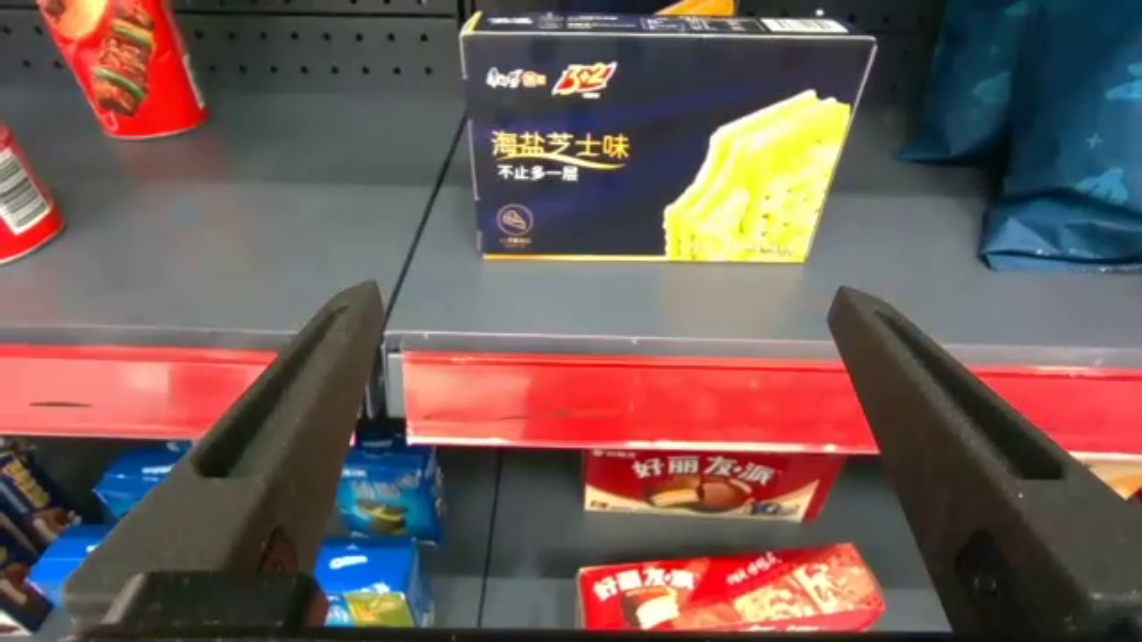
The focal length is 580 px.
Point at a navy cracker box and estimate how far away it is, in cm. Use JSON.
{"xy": [661, 122], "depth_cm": 25.0}
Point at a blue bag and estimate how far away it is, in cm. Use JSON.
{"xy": [966, 107], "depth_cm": 36.6}
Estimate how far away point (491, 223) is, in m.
0.28
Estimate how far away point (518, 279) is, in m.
0.28
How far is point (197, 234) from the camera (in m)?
0.31
